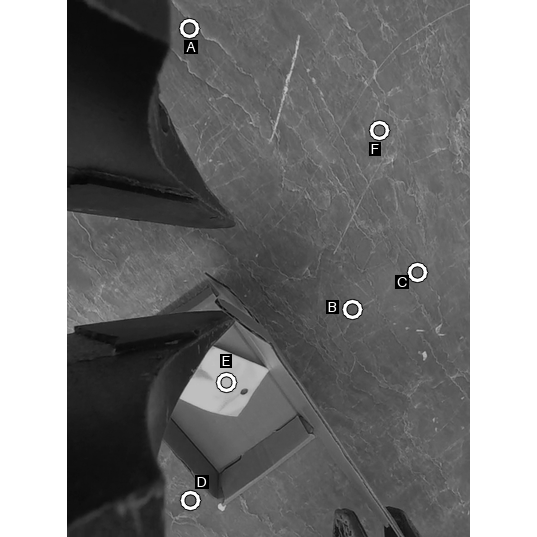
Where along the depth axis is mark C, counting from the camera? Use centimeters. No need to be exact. It's about 26 cm away.
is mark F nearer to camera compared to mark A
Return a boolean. False
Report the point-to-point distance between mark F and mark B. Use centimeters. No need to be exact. Around 13 cm, point to point.
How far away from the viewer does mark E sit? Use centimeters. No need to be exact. Approximately 23 cm.
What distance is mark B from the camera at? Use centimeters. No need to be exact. Mark B sits about 25 cm away.
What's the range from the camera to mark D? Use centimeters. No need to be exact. Mark D sits about 25 cm away.
